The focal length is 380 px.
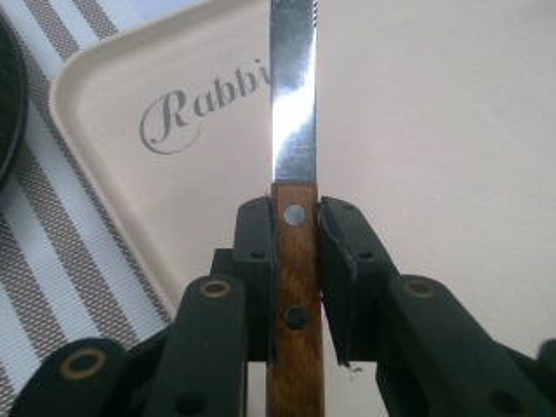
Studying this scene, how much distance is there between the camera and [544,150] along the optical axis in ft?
0.70

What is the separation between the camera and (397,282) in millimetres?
71

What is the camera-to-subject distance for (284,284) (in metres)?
0.09

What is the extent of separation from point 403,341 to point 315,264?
0.108 feet

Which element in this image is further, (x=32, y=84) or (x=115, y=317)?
(x=32, y=84)

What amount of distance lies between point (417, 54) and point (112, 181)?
0.612 ft

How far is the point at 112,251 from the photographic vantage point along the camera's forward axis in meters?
0.16

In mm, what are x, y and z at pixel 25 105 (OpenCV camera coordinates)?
(-105, -43, 149)

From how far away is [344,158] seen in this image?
19.0 centimetres

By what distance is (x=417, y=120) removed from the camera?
0.680 ft

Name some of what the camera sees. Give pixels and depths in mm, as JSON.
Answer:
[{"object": "beige tray", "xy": [452, 174], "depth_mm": 198}]

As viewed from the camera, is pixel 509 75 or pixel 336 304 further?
pixel 509 75

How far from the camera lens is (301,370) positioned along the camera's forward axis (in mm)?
86

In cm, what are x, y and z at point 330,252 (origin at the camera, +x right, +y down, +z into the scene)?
(1.2, 1.0, 8.5)

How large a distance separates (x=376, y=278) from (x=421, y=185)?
132mm

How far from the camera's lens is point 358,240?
81mm

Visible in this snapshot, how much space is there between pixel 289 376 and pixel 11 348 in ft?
0.38

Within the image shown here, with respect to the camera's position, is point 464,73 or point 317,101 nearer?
point 317,101
